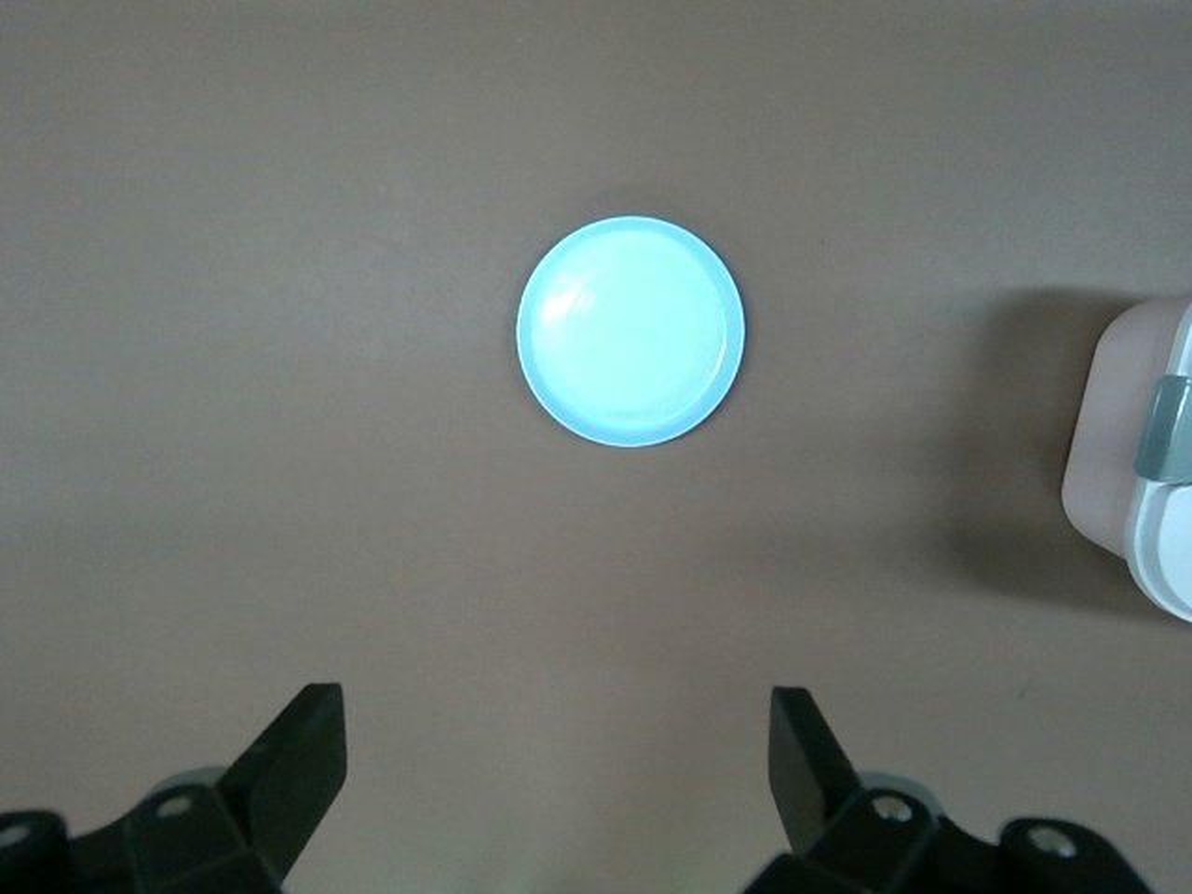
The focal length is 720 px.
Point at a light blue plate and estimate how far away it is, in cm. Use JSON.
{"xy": [630, 321], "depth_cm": 59.9}
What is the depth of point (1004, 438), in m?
0.592
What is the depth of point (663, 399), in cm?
60.5
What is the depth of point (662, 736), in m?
0.652
